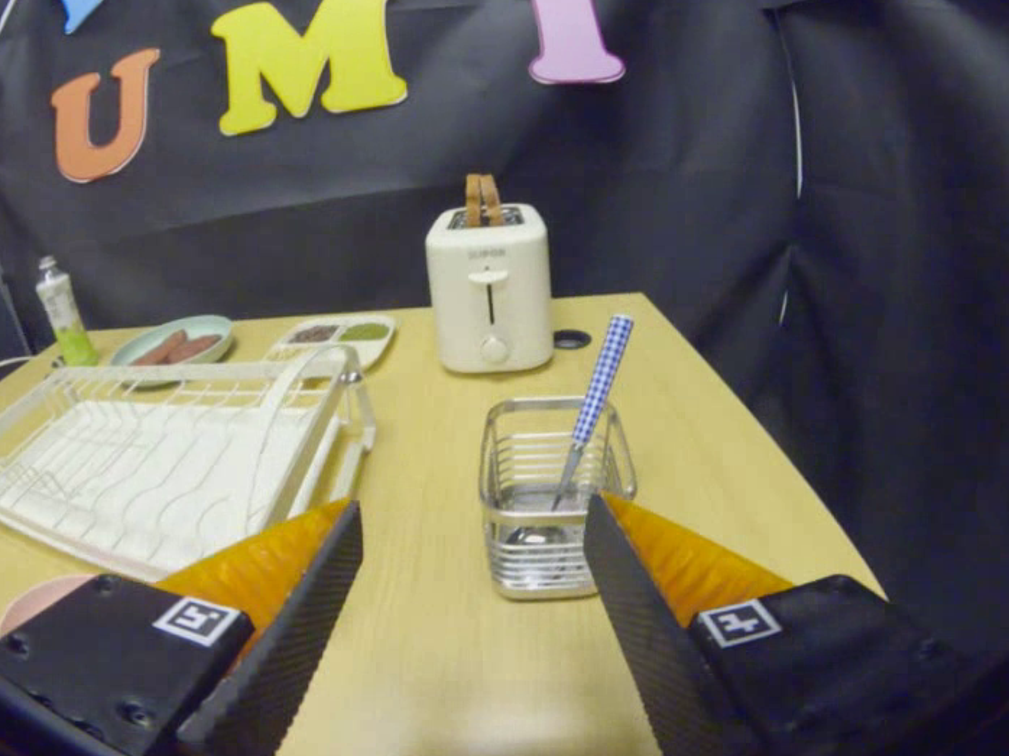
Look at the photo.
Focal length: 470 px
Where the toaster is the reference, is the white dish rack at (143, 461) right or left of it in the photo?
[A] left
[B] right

[A] left

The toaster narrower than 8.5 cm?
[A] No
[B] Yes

[A] No

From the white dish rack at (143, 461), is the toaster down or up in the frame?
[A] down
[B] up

[B] up

